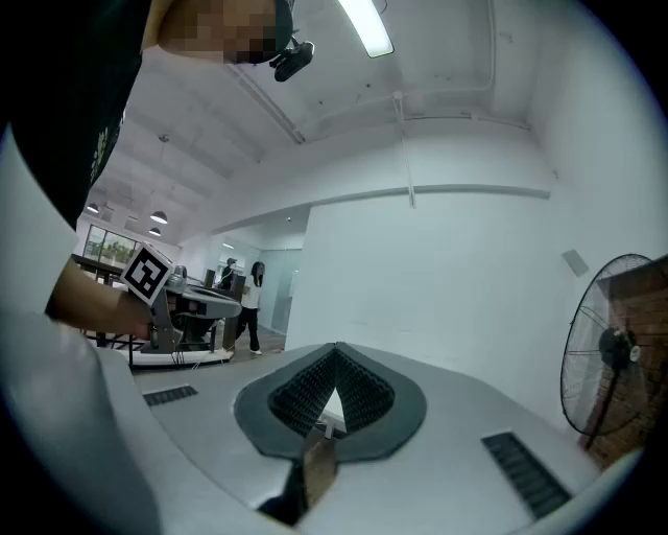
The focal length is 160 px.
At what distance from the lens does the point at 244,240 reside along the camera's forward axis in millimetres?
4318

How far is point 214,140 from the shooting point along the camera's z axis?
2.036 meters

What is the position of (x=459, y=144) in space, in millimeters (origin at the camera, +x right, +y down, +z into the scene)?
(1138, -1112, 1015)

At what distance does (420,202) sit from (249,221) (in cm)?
232.6

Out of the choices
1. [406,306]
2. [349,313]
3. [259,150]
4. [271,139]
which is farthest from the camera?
[259,150]

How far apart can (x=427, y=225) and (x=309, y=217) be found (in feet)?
3.773

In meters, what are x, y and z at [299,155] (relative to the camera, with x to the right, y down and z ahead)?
(-0.574, -1.685, 2.096)

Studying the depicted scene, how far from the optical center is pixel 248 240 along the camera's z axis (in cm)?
437.9

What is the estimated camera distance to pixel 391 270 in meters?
1.110

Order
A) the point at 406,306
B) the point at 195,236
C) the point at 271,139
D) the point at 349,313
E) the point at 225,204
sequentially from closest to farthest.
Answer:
the point at 406,306, the point at 349,313, the point at 271,139, the point at 225,204, the point at 195,236

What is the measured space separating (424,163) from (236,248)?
16.206 feet

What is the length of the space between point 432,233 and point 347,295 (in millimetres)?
796

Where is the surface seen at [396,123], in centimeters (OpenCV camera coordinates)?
(70.5, -167.2, 142.6)

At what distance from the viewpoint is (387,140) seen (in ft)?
4.630

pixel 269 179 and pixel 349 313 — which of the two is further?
pixel 269 179

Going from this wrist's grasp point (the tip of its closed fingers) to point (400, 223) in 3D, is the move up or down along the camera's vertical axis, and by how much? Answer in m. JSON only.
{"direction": "up", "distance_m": 0.385}

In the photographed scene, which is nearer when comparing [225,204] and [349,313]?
[349,313]

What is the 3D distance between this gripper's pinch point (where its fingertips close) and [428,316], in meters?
1.047

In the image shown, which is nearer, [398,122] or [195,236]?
[398,122]

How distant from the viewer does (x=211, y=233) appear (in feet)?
9.955

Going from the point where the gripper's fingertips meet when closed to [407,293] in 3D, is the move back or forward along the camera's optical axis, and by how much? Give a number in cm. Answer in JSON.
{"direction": "forward", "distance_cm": 91.1}

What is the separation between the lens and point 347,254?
1.317m

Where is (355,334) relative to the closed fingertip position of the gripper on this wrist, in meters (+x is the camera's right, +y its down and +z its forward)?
(0.146, 0.462, 0.996)

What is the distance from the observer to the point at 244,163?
267.9 cm

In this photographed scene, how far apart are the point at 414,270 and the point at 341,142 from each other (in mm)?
1827

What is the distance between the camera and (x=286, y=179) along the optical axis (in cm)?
203.1

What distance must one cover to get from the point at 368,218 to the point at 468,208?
80.0 cm
